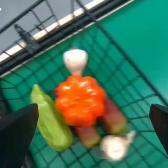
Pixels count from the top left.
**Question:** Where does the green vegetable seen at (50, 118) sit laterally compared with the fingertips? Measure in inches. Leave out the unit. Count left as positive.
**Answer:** 2.6

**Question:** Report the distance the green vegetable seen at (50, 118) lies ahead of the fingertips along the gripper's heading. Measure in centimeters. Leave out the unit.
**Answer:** 13.4

